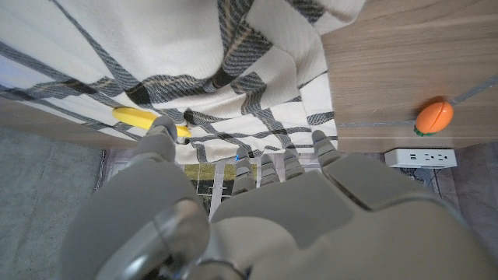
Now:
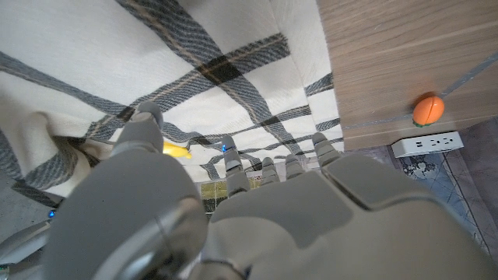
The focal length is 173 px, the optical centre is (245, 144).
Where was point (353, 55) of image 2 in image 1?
[367, 26]
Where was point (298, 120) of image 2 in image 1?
[288, 107]
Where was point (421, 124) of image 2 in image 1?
[422, 132]
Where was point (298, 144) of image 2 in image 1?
[289, 136]
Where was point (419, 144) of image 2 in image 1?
[412, 156]
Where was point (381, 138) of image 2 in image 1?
[376, 144]
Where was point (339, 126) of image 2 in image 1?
[333, 122]
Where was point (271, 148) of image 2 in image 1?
[261, 137]
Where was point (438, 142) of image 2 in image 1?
[432, 157]
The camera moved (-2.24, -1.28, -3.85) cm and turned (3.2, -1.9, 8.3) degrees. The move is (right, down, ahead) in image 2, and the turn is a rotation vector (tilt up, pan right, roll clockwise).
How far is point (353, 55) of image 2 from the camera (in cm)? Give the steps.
In image 1: (367, 26)
Lens distortion: small, but non-square pixels can throw off triangulation
Depth by eye ~ 20.2 cm
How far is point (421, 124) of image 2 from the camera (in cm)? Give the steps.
In image 1: (422, 132)
Lens distortion: small
With the camera's turn undone = (422, 132) rotated by (-3.2, 1.9, -8.3) degrees = (430, 115)
Disparity in x = 430 - 421 = 9 px, too small to triangulate
Depth by eye ~ 33.5 cm
